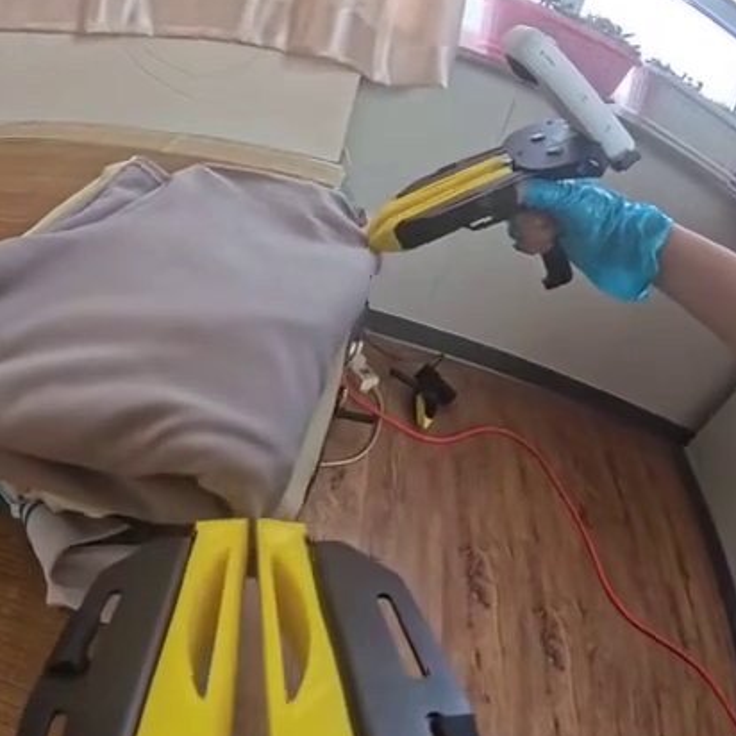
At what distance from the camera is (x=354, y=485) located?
1193 mm

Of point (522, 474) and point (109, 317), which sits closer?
point (109, 317)

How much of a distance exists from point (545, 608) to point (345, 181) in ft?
3.751

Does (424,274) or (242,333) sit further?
(424,274)

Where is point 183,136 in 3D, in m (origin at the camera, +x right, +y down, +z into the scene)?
(-0.418, -0.594, 1.171)

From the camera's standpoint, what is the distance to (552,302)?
168.8 cm

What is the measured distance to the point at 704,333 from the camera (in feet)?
5.487

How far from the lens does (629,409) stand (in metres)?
1.895

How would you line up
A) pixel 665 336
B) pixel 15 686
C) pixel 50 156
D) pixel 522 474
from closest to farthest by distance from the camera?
1. pixel 15 686
2. pixel 50 156
3. pixel 522 474
4. pixel 665 336

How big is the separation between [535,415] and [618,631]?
2.540 feet

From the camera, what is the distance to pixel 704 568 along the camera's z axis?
144.0 cm

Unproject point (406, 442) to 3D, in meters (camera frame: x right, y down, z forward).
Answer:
(0.106, 0.195, 1.378)

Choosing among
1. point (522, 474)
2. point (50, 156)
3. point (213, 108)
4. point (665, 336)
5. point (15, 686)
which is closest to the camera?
point (15, 686)

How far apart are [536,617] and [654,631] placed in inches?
16.48

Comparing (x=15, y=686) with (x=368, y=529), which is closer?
(x=15, y=686)

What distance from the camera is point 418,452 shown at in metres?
1.362

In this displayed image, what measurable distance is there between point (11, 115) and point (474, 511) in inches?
64.53

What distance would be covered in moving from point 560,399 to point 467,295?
53.4cm

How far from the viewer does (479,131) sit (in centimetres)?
136.7

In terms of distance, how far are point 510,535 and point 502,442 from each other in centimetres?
35.4

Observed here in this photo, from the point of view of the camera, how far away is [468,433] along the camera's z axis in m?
1.507

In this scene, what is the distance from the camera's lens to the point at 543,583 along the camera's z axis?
1146mm

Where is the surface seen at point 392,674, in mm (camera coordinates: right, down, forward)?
(6, 49, 72)
